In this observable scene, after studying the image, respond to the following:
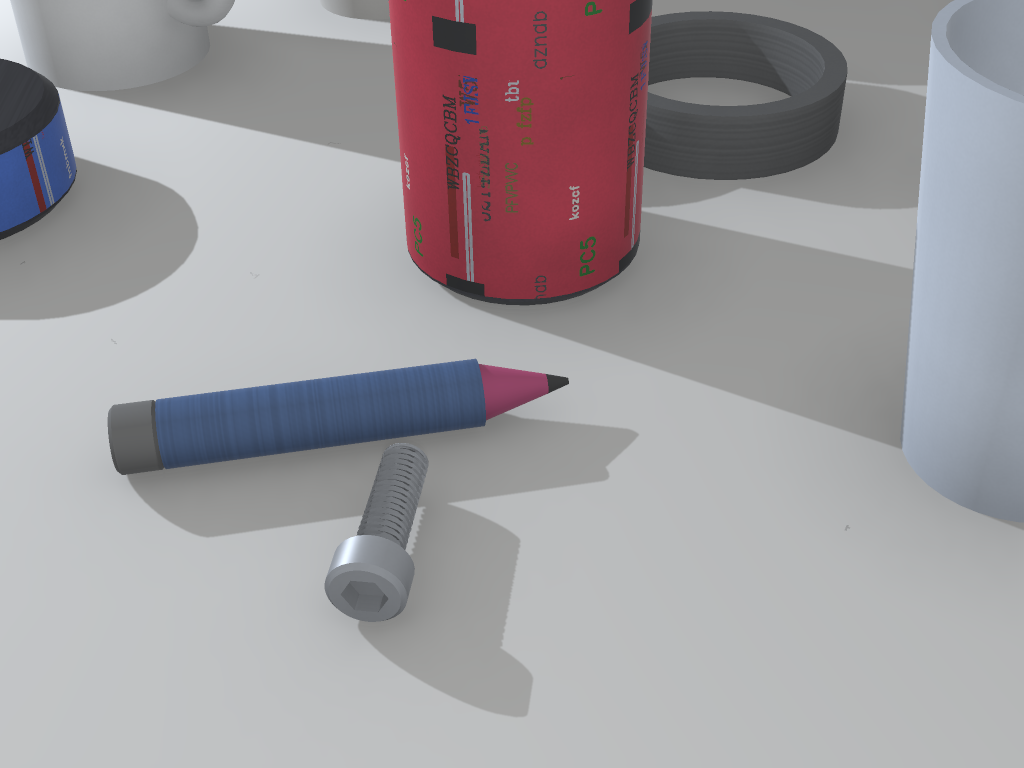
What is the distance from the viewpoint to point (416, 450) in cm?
31.6

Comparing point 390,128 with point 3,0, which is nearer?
point 390,128

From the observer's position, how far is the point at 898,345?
1.215 feet

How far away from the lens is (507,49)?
0.336m

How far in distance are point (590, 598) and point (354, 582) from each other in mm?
54

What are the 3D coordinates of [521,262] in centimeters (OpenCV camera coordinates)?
(0.3, -3.5, 37.5)

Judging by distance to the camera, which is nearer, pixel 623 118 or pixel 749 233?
pixel 623 118

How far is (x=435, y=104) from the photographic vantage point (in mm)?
354

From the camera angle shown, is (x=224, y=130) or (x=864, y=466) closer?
(x=864, y=466)

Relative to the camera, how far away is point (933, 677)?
0.276 metres

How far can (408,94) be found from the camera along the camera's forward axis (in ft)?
1.188

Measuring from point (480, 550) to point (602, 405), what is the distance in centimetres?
6.3

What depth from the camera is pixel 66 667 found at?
0.281m

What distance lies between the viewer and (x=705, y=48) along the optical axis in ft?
1.664

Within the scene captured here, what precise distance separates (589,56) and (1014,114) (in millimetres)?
125

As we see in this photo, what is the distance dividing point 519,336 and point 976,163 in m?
0.150

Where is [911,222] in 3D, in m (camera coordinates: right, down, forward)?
(0.131, -0.053, 0.424)
